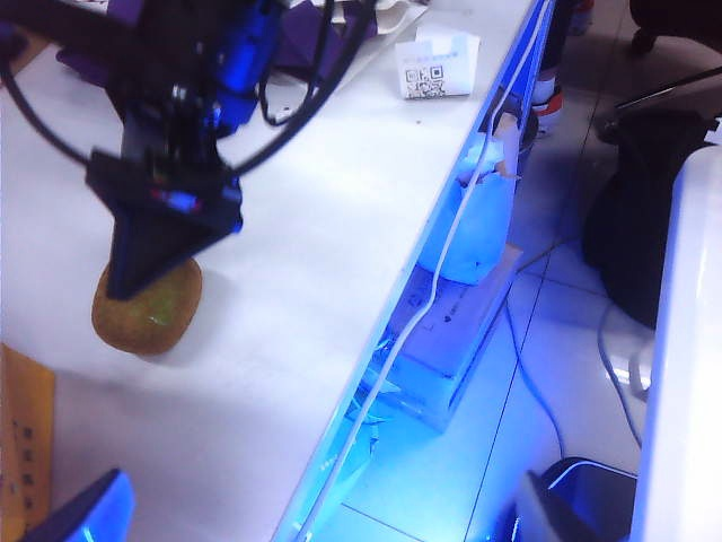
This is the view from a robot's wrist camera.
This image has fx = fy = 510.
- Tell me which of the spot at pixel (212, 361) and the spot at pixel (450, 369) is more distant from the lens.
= spot at pixel (450, 369)
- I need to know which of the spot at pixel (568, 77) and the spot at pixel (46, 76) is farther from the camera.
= spot at pixel (568, 77)
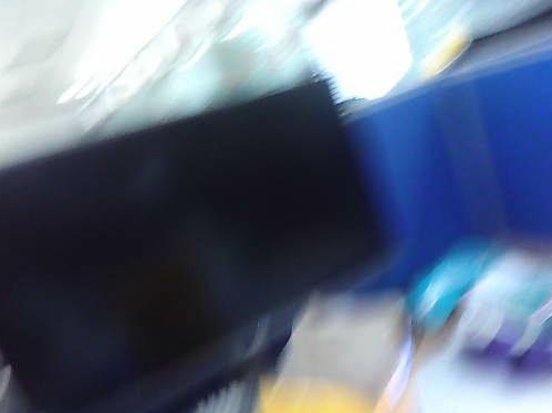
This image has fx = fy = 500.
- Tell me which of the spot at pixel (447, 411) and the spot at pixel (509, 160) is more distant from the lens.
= spot at pixel (509, 160)
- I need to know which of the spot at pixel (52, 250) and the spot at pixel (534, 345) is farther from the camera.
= spot at pixel (534, 345)
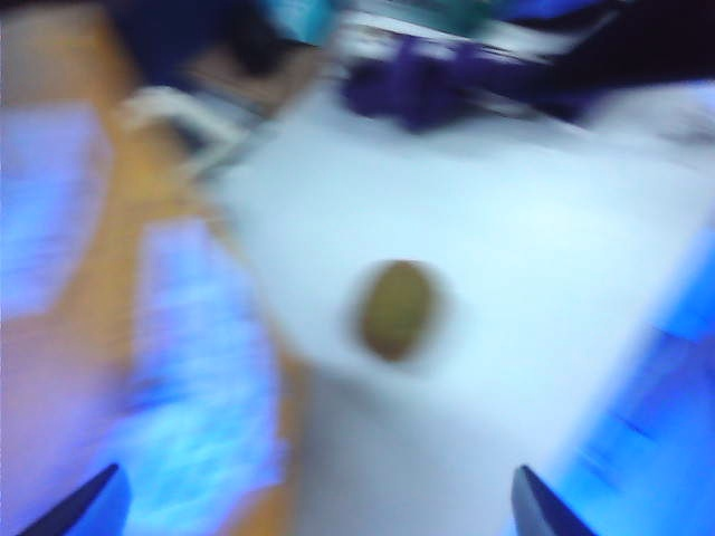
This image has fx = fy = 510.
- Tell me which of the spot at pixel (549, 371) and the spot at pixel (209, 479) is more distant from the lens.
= spot at pixel (549, 371)
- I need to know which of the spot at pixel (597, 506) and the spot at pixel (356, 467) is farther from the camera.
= spot at pixel (356, 467)
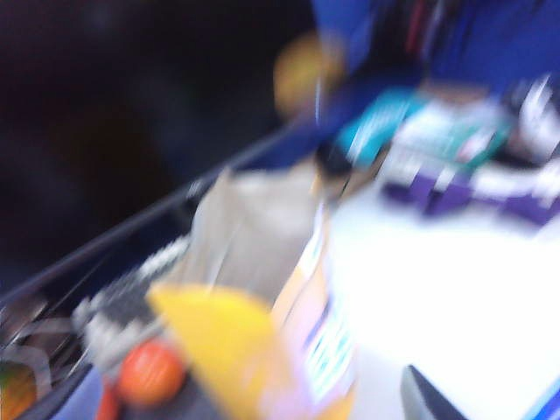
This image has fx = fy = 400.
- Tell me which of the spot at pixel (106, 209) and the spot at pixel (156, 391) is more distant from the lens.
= spot at pixel (106, 209)
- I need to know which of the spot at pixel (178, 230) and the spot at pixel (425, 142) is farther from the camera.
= spot at pixel (178, 230)
